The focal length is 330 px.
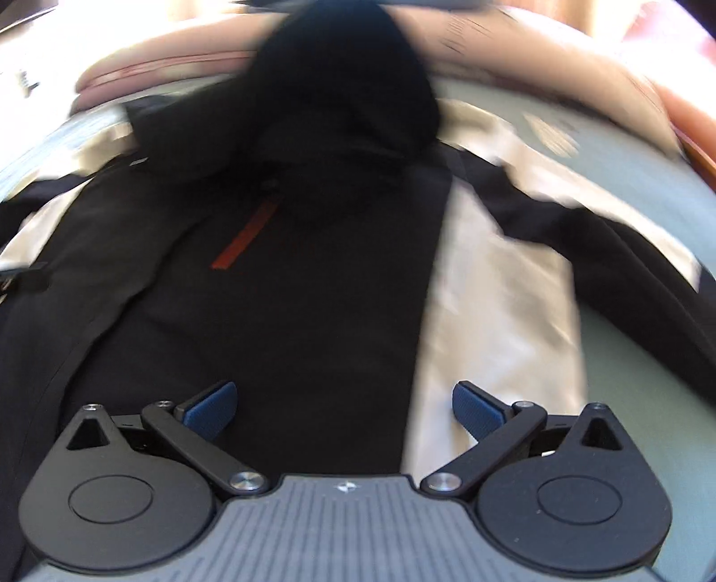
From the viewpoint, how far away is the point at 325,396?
0.138m

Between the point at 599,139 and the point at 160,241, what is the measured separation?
0.633 meters

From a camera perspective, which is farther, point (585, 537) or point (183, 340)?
point (183, 340)

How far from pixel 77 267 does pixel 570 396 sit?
33.6 centimetres

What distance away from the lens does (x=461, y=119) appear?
0.920 ft

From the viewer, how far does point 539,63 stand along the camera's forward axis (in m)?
0.474

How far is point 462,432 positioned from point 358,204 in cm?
15.5

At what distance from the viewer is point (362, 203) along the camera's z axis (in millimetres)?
217

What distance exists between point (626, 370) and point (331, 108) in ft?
0.819

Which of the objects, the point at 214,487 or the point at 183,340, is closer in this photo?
the point at 214,487

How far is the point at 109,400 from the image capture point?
0.134 m

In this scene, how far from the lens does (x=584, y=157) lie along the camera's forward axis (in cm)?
33.5

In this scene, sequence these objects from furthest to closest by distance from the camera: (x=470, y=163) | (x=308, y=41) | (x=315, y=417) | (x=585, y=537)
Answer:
(x=470, y=163), (x=308, y=41), (x=315, y=417), (x=585, y=537)

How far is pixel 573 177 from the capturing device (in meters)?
0.278

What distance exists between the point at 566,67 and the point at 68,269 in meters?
0.872

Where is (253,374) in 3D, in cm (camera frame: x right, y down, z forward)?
(-4.2, 3.1, 14.4)

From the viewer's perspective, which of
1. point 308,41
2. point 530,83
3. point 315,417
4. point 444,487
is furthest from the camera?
point 530,83

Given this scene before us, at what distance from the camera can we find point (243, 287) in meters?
0.180

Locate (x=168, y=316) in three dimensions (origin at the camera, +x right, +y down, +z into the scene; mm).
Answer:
(-99, 7, 168)

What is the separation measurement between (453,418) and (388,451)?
1.18 inches

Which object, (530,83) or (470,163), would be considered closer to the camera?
(470,163)

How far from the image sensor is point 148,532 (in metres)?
0.038

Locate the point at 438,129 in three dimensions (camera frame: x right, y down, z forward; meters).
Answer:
(0.068, -0.129, 0.218)
